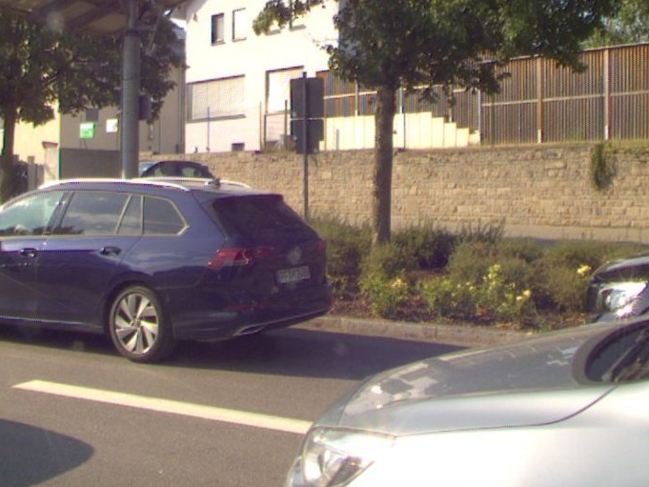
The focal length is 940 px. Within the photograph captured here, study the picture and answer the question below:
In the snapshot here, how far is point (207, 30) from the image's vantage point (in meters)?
42.6

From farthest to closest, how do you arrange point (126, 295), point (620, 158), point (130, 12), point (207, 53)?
point (207, 53) > point (620, 158) > point (130, 12) > point (126, 295)

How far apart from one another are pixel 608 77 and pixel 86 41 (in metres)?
14.9

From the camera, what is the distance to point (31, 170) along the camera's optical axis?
4661 centimetres

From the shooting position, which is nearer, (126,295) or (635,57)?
(126,295)

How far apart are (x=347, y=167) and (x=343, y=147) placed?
12.3 feet

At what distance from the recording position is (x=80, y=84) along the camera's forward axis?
1769cm

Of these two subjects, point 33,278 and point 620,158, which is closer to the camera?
point 33,278

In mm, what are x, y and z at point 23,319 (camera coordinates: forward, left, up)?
(8260, 2691, -651)

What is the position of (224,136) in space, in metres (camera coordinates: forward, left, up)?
(41.82, 4.55, 4.64)

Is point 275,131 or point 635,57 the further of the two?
point 275,131

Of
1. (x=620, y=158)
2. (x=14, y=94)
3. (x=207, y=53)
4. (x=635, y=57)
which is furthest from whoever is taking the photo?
(x=207, y=53)

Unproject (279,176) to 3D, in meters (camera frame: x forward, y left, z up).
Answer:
(32.19, 1.58, 2.22)

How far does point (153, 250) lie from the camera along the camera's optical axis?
751cm

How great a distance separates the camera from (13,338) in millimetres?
8674

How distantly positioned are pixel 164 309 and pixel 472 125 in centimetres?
2385

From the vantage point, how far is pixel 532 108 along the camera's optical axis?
27685 mm

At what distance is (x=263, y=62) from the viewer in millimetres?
39843

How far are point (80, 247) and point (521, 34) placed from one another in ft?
15.5

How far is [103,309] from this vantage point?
25.5ft

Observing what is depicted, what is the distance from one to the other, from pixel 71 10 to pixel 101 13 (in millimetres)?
520

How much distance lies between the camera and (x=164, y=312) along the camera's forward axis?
24.3ft

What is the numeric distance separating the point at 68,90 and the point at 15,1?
3373mm
